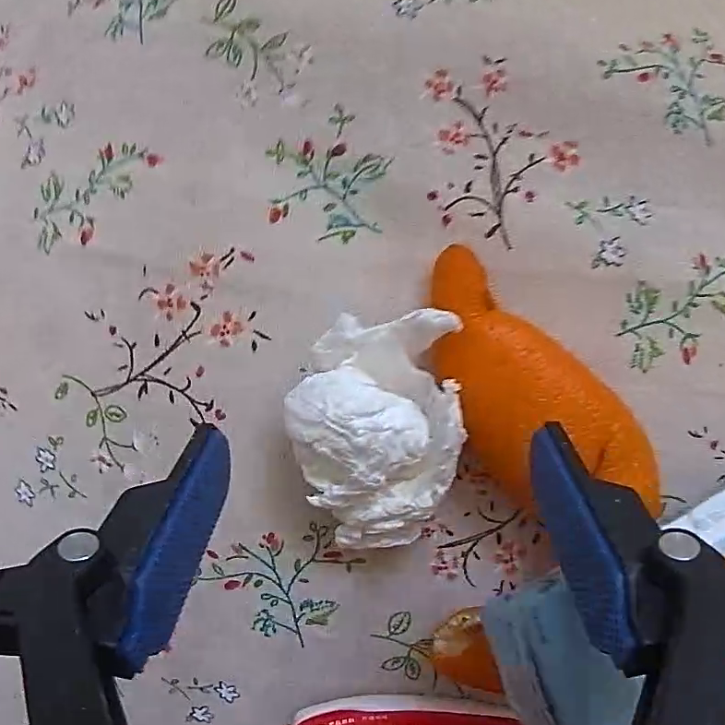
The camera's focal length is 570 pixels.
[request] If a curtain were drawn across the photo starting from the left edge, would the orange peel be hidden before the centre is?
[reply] no
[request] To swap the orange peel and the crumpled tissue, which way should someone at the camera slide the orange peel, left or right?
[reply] left
